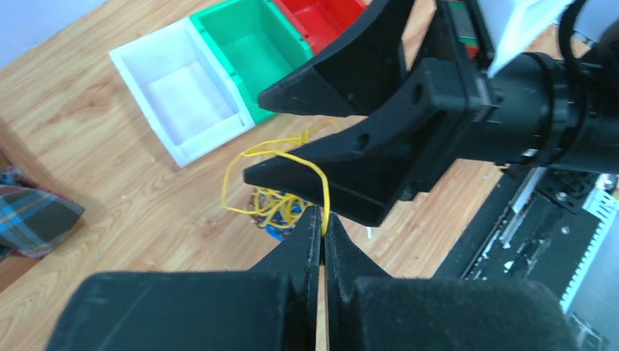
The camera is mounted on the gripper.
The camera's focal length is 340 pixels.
[INFO] closer to camera (the point at (485,7) vs the point at (521,248)): The point at (485,7).
[INFO] camera depth of the point at (174,172): 503 mm.
[INFO] the point at (469,180) depth from viewpoint: 512 mm.
[INFO] camera-to-point at (512,70) distance: 149 mm.
[INFO] extra camera distance the point at (561,83) compared to the point at (425,121): 31 mm.
